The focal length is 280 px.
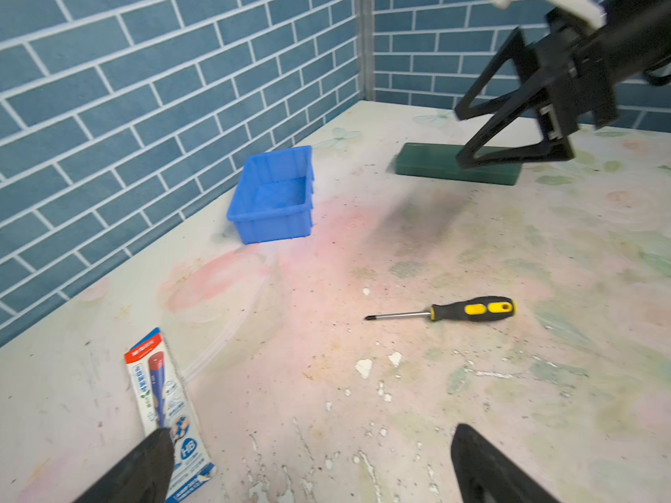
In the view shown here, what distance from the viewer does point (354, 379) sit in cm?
29.7

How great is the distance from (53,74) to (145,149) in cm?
13.9

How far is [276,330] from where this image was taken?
13.73 inches

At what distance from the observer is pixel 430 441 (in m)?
0.254

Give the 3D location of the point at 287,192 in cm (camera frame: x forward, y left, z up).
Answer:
(55.7, 9.8, 10.9)

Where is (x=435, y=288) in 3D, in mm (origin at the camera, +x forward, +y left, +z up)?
(362, -124, -45)

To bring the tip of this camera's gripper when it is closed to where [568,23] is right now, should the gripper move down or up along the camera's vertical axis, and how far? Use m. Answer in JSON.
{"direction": "up", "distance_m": 0.215}

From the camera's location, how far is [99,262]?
1.546 ft

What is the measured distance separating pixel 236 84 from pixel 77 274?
0.451 metres

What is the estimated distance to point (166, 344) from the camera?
1.151ft

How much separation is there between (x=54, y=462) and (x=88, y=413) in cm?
4.8

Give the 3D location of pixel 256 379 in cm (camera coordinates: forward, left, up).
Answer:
(30.8, 9.0, -13.6)

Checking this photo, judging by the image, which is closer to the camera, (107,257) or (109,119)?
(109,119)

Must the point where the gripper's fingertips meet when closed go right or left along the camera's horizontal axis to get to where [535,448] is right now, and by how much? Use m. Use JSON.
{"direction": "right", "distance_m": 0.174}

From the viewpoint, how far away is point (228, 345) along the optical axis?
34.1 centimetres

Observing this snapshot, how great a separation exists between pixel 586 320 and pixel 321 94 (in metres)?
0.721

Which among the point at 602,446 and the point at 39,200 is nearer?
the point at 602,446

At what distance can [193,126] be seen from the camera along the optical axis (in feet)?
1.755

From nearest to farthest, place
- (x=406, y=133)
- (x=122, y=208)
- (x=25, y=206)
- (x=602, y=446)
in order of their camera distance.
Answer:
1. (x=602, y=446)
2. (x=25, y=206)
3. (x=122, y=208)
4. (x=406, y=133)

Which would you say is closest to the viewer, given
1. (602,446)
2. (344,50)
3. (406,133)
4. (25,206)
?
(602,446)

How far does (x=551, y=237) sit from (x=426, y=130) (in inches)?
13.68

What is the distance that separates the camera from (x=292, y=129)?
73.3cm

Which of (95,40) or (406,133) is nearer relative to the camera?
(95,40)

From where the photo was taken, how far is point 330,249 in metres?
0.436

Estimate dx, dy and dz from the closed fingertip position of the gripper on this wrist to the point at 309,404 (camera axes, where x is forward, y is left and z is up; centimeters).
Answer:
(19.1, 2.1, -9.4)

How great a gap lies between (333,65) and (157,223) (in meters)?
0.603

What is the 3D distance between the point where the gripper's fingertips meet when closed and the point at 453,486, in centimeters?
21.3
